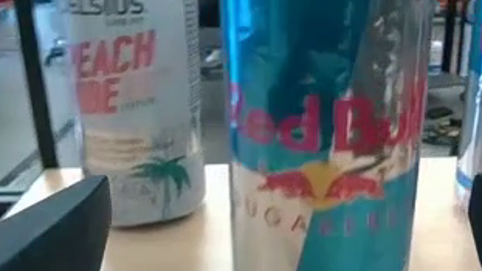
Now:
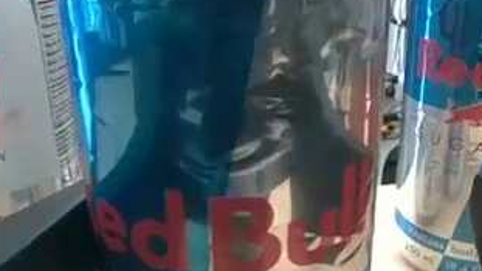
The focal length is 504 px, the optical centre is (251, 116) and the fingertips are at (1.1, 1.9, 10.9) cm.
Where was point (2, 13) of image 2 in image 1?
out of view
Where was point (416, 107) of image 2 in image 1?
[477, 80]
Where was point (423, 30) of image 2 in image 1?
out of view
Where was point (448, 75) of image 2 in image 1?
out of view
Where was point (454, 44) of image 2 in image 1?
out of view
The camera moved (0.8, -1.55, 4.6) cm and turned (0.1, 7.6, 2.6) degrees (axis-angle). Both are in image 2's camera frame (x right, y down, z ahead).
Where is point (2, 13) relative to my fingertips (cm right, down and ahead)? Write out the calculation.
In image 1: out of view, so can't triangulate
Depth by eye ≈ 13.8 cm
Right of the camera = (x − centre x) × depth / focal length = (2 − 251) × 13.8 / 504 = -6.8 cm
Down from the camera = (y − centre y) × depth / focal length = (13 − 116) × 13.8 / 504 = -2.8 cm
From the fingertips = (right, down, depth) − fingertips = (-6.8, -2.8, 13.8) − (1.1, 1.9, 10.9) = (-7.9, -4.7, 2.9) cm
Between the fingers? no
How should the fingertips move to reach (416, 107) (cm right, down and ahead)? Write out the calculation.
In image 1: (477, 80)
Lens distortion: small
Without the rotation = (477, 80) rotated by (-0.1, -7.6, -2.6) degrees = (399, 74)
Disparity in y = 74 − 107 = -33 px
Pixels from centre = 74 − 116 = -42 px
Depth = (focal length × move down − pixels from centre × move ahead) / disparity = (504 × (-1.55) − (-42) × 4.6) / (-33) = (-781.2 − (-193.2)) / (-33) = -588 / (-33) = 17.8 cm
Right of the camera = (x − centre x) × depth / focal length = (416 − 251) × 17.8 / 504 = 5.8 cm
Down from the camera = (y − centre y) × depth / focal length = (107 − 116) × 17.8 / 504 = -0.3 cm
From the fingertips = (right, down, depth) − fingertips = (5.8, -0.3, 17.8) − (1.1, 1.9, 10.9) = (4.7, -2.2, 6.9) cm
Between the fingers? no
